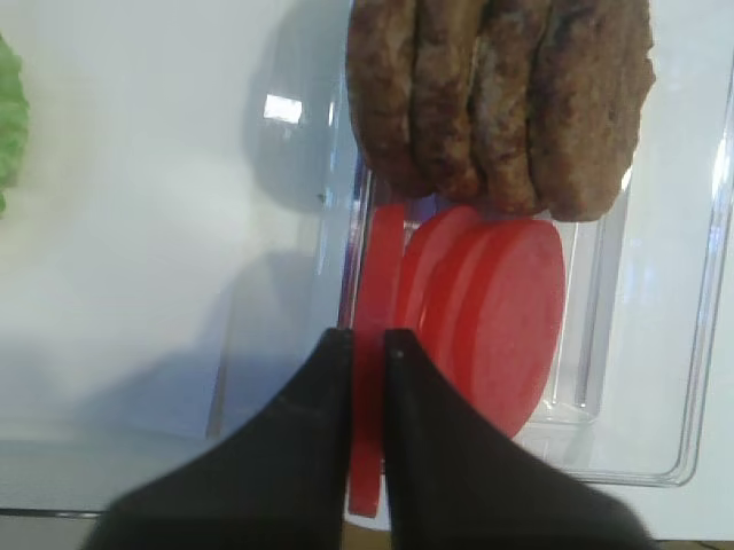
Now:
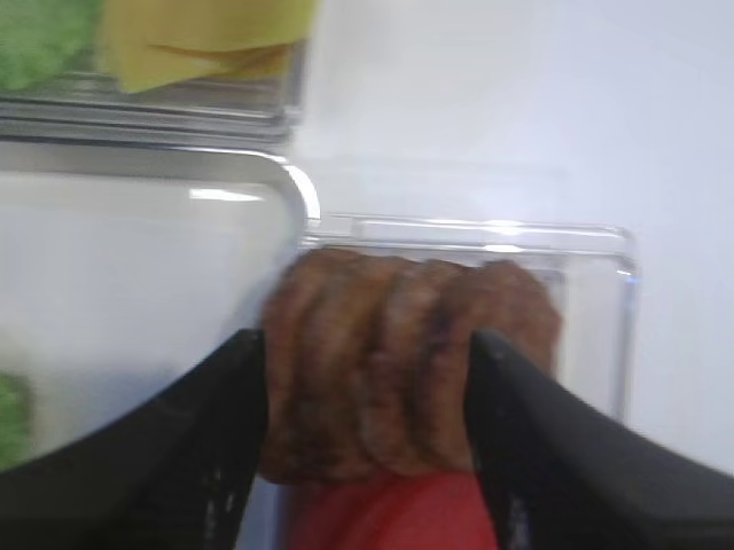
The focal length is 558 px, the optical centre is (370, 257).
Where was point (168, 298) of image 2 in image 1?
out of view
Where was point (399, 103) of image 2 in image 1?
out of view
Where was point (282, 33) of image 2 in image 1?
out of view
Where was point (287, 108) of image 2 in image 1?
out of view
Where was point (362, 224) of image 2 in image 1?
out of view
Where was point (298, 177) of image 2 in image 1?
out of view
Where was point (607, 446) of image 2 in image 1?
on the gripper
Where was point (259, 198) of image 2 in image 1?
out of view
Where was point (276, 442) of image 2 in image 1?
[391, 90]
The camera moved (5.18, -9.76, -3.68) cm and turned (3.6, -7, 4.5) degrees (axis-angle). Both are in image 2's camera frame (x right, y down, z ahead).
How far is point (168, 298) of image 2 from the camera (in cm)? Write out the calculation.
Match in image 1: out of view, so can't triangulate
Depth by eye ≈ 25.6 cm
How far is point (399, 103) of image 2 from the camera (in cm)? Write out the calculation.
Match in image 1: out of view, so can't triangulate
Depth by eye ≈ 27.0 cm
